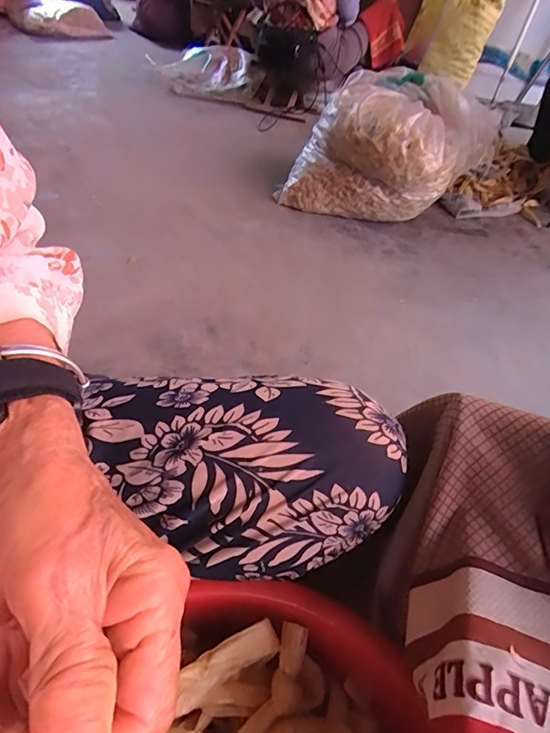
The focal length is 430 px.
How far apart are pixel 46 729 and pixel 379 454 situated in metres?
0.185

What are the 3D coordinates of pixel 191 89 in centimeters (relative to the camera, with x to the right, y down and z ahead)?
(-42.1, -139.4, 216.9)

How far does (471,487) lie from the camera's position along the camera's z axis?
25.7cm

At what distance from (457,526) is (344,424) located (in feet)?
0.291

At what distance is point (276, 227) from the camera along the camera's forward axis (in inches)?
50.33

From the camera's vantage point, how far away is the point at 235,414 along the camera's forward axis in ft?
0.824

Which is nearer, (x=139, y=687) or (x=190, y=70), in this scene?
(x=139, y=687)

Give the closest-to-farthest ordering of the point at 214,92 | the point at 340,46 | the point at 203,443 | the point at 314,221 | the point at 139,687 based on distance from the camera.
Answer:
the point at 139,687, the point at 203,443, the point at 314,221, the point at 340,46, the point at 214,92

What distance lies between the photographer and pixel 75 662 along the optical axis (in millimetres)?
125

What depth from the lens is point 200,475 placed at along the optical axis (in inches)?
9.48

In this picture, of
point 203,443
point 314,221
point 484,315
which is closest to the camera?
point 203,443

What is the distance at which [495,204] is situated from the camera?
142.3 cm

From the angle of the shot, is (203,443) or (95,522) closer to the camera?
(95,522)

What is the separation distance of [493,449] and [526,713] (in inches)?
5.09

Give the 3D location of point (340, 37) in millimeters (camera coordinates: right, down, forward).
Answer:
(285, -1421, 1864)

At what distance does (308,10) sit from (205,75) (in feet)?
2.534

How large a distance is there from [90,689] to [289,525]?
0.133m

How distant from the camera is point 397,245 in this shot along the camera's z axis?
125.5cm

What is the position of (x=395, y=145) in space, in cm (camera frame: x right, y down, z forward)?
(31.7, -58.3, 113.6)

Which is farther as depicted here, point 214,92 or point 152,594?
point 214,92

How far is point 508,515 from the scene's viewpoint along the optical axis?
0.791 ft

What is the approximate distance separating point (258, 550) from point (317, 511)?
43 mm

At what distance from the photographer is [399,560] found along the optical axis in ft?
1.067
